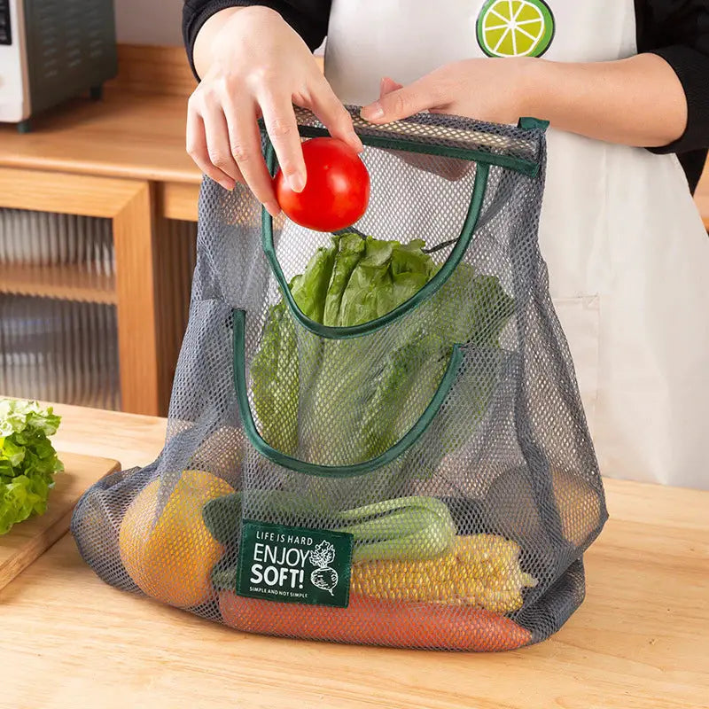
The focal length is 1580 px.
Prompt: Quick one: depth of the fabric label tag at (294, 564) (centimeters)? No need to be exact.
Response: 113 centimeters

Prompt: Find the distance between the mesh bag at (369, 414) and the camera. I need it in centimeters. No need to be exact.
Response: 113 centimeters

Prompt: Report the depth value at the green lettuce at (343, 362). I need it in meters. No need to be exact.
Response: 1.12 meters

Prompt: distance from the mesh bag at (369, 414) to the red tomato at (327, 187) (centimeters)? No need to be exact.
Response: 17 centimeters

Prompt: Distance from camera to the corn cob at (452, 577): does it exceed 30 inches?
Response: yes

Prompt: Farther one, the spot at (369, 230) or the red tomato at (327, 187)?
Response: the spot at (369, 230)

